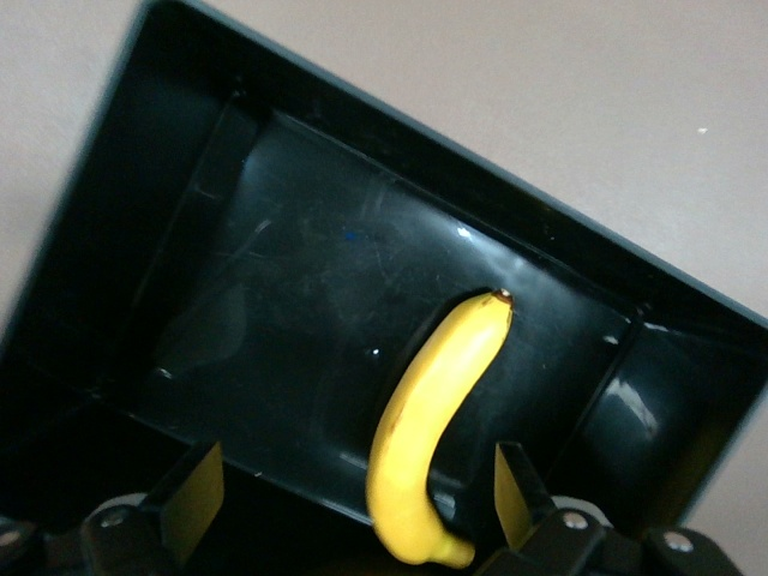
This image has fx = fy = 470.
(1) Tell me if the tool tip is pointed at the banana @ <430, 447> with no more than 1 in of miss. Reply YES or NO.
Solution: NO
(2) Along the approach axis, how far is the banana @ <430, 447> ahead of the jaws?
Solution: Approx. 10.9 cm.
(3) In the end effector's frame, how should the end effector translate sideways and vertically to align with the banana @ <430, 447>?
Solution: 3.5 cm right and 3.9 cm down.
